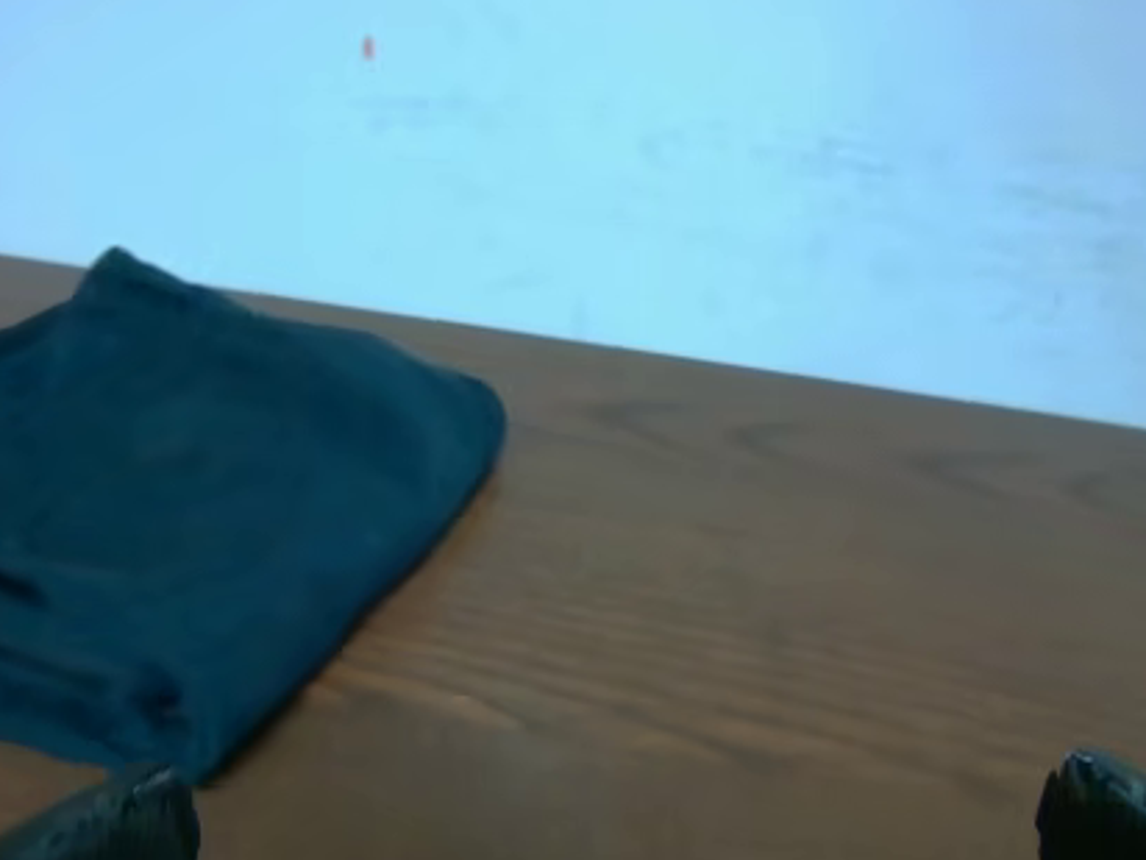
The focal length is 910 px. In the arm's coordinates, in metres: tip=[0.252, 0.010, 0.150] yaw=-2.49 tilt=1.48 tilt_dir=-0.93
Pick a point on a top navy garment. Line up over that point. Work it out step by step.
Top navy garment: pixel (73, 535)
Where the gripper would land: below the picture
Gap right in the picture ≈ -0.176 m
Gap up in the picture ≈ 0.197 m
Picture right, in the arm's axes = (cos(yaw), sin(yaw)) = (cos(-2.49), sin(-2.49)) = (-0.795, -0.606)
Picture up, in the arm's axes = (-sin(yaw), cos(yaw)) = (0.606, -0.795)
Move = gap right · picture right + gap up · picture up = -0.176 · (-0.795, -0.606) + 0.197 · (0.606, -0.795) = (0.259, -0.050) m
Goal = tip + move = (0.252, 0.010) + (0.259, -0.050) = (0.511, -0.040) m
Distance to move = √(0.259² + (-0.050)²) = 0.264 m
Lined up before the move (within 0.02 m)? 0.264 ≥ 0.02, so no
